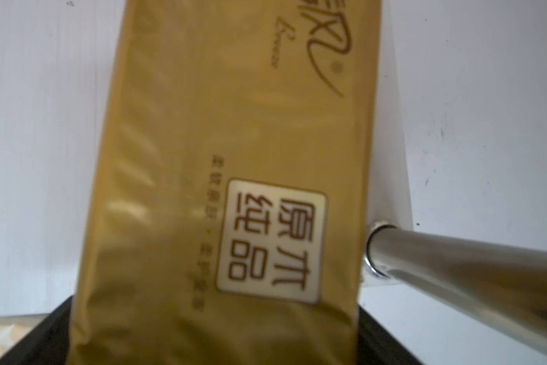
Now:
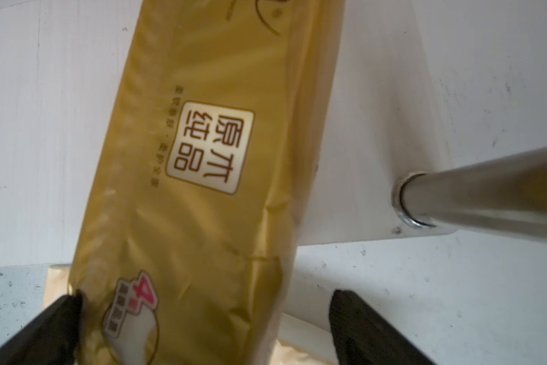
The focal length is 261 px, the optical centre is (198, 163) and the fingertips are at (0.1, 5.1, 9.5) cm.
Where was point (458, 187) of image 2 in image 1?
[437, 261]
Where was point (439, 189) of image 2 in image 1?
[414, 254]
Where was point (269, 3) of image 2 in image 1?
[325, 52]
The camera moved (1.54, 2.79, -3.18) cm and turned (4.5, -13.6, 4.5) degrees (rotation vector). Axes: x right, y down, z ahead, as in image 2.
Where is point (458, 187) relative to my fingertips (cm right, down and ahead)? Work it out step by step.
In image 1: (437, 261)
Lens distortion: small
Corrected for the turn = (437, 261) rotated by (-4.5, 13.6, -4.5) degrees = (613, 293)
Parallax in x = 613 − 458 = 155 px
Pixels from centre = 613 − 198 = 415 px
Depth = (focal length × move right − pixels from centre × move ahead) / parallax = (261 × 1.54 − 415 × (-3.18)) / 155 = (401.94 − (-1319.7)) / 155 = 1721.64 / 155 = 11.1 cm
Right of the camera = (x − centre x) × depth / focal length = (458 − 198) × 11.1 / 261 = 11.1 cm
Down from the camera = (y − centre y) × depth / focal length = (187 − 163) × 11.1 / 261 = 1.0 cm
Offset = (right, down, depth) − fingertips = (11.1, 1.0, 11.1) − (0.1, 5.1, 9.5) = (11.0, -4.1, 1.6) cm
Is that point where the fingertips would close? no
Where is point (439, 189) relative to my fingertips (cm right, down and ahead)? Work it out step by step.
In image 1: (414, 254)
Lens distortion: small
Corrected for the turn = (414, 254) rotated by (-4.5, 13.6, -4.5) degrees = (570, 283)
Parallax in x = 570 − 439 = 131 px
Pixels from centre = 570 − 198 = 372 px
Depth = (focal length × move right − pixels from centre × move ahead) / parallax = (261 × 1.54 − 372 × (-3.18)) / 131 = (401.94 − (-1182.96)) / 131 = 1584.9 / 131 = 12.1 cm
Right of the camera = (x − centre x) × depth / focal length = (439 − 198) × 12.1 / 261 = 11.2 cm
Down from the camera = (y − centre y) × depth / focal length = (189 − 163) × 12.1 / 261 = 1.2 cm
Offset = (right, down, depth) − fingertips = (11.2, 1.2, 12.1) − (0.1, 5.1, 9.5) = (11.1, -3.9, 2.6) cm
Is that point where the fingertips would close? no
